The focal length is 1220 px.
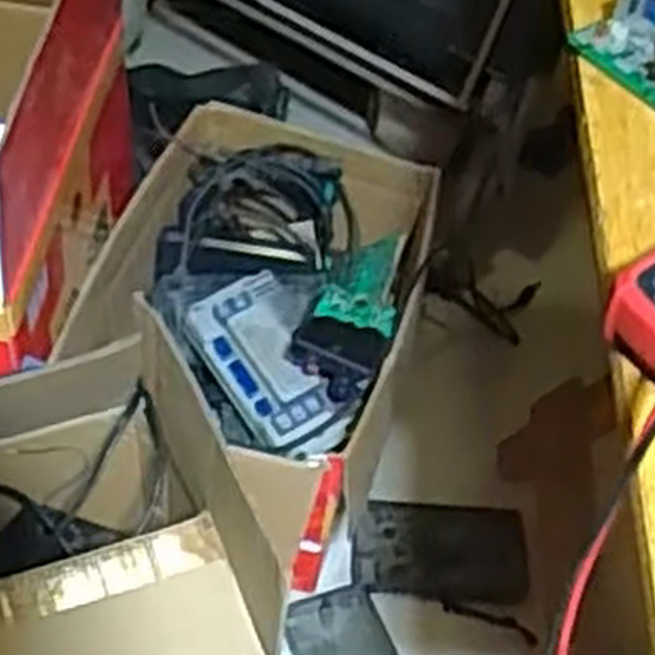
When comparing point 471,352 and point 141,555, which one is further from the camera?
point 471,352

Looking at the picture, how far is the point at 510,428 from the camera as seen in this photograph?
116.8cm

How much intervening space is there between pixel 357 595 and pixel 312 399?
190 mm

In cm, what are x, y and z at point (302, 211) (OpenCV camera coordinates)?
(-2.4, -10.8, 119.8)

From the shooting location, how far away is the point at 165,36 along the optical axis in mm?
1656

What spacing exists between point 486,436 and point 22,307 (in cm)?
47.8

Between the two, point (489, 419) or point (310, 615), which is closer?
point (310, 615)

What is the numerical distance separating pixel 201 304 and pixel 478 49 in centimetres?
34.5

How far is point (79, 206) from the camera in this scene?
3.633ft

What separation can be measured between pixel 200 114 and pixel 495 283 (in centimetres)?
39.0

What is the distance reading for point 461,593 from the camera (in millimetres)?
1084

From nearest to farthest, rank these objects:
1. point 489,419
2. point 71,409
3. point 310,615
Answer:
point 71,409 → point 310,615 → point 489,419

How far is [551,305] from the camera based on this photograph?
1337mm

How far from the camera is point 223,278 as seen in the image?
1104 millimetres

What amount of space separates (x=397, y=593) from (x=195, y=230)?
391 mm

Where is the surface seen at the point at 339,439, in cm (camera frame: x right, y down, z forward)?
(1.0, 9.4, 101.8)

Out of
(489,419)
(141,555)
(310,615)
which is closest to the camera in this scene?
(141,555)

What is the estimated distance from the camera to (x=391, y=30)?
48.42 inches

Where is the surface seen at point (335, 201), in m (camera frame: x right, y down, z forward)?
(0.008, -0.119, 1.209)

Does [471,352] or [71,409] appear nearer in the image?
[71,409]

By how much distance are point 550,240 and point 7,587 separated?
0.800 metres

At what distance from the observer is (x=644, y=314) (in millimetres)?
530

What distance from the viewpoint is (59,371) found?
0.732 metres
